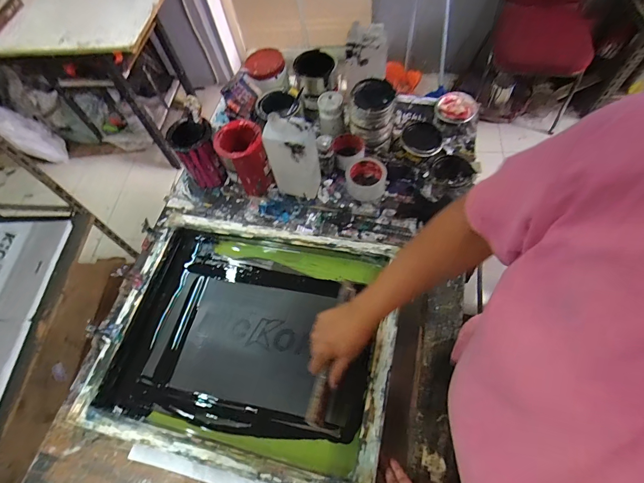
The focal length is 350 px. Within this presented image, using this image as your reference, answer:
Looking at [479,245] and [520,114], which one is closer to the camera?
[479,245]

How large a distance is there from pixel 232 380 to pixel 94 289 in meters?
1.504

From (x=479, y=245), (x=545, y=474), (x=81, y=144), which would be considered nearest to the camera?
(x=545, y=474)

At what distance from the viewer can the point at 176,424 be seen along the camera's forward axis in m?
0.652

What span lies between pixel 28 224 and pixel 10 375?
1.854 feet

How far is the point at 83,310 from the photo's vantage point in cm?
175.9

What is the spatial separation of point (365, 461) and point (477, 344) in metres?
0.323

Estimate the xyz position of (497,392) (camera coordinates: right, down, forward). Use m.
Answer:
(0.168, 0.145, 0.337)

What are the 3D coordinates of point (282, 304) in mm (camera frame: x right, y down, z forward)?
(-83, 133, 747)

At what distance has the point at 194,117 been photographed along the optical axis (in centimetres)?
82.7

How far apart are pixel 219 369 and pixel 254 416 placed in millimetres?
113

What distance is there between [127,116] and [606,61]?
261.5 centimetres

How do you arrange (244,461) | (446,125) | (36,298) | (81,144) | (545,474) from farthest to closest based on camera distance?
(81,144) > (36,298) > (446,125) > (244,461) > (545,474)

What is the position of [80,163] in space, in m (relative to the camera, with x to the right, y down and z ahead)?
(-1.533, -0.498, 2.230)

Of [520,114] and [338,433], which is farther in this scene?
[520,114]

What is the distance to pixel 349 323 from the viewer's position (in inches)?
21.23

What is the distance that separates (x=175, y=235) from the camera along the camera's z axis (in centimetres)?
82.1

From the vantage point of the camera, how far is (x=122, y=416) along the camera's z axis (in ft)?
2.167

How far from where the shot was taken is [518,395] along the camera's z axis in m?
0.304

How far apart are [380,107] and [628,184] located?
0.678m

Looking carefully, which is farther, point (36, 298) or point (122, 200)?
point (122, 200)

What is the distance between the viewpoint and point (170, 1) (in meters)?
1.884

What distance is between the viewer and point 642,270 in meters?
0.207
